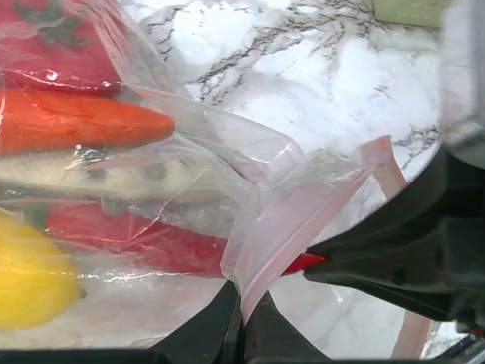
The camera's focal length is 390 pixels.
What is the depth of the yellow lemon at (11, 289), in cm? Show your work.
Physical span ≈ 7.0 cm
Opposite edges: (11, 216), (11, 329)
Span in pixels = 329 − 216 = 113 px
Distance from the camera = focal length × physical span / span in pixels = 390 × 7.0 / 113 = 24.2 cm
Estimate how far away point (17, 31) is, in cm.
23.6
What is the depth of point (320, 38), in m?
0.320
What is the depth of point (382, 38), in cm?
34.4
